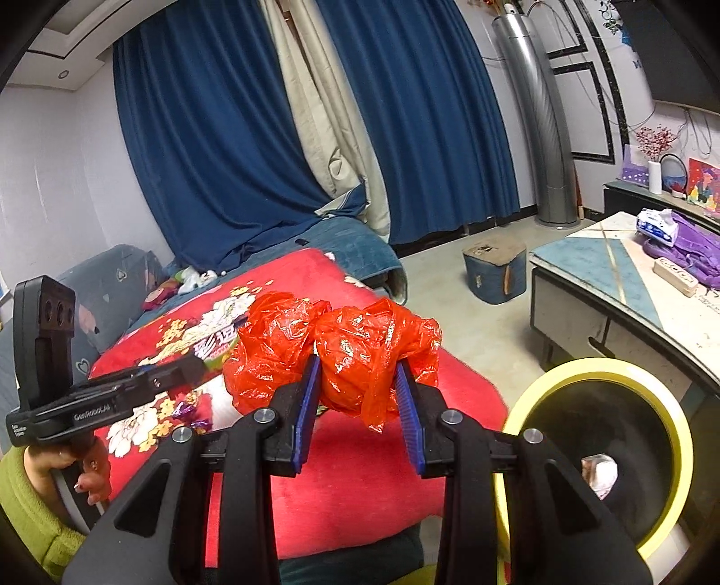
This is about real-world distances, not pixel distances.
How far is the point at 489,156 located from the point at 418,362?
85.13 inches

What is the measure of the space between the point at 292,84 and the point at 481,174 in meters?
1.496

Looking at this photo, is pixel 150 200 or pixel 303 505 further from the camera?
pixel 150 200

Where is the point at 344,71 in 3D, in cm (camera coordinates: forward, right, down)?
(139.8, -8.7, -150.1)

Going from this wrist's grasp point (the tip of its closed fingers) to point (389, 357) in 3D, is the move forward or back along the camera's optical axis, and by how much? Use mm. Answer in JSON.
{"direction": "back", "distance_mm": 24}

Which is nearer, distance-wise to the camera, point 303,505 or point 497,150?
point 303,505

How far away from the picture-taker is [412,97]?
150.7 cm

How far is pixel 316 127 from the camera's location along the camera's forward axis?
144.5cm

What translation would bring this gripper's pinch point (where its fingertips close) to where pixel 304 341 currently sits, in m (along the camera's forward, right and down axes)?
(-0.010, -0.025, -0.016)

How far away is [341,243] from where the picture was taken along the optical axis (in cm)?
110.8

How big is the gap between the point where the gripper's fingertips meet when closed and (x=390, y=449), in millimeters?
119

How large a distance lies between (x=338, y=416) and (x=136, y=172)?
2.067m

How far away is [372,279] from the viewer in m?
1.072

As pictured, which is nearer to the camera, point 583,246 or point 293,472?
point 293,472

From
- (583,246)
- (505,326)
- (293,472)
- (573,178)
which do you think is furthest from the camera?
(573,178)

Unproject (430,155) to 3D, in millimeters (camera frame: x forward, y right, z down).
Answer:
(1701, 508, -978)

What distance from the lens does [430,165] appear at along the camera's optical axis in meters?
1.735

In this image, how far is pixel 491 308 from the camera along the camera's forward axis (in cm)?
122.2

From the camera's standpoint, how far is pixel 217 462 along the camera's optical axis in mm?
63

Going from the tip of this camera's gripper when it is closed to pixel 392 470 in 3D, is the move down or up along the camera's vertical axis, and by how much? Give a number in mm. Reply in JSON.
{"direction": "down", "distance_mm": 102}

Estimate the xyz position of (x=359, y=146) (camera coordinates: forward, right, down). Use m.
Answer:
(1.560, 0.012, -0.936)

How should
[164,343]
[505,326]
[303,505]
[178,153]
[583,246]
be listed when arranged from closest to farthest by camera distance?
[303,505]
[164,343]
[583,246]
[505,326]
[178,153]

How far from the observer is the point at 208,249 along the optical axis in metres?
1.512

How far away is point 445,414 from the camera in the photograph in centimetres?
7.7

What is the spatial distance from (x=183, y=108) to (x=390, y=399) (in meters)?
2.089

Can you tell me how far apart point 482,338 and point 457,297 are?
361mm

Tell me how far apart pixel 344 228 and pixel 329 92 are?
97.2 cm
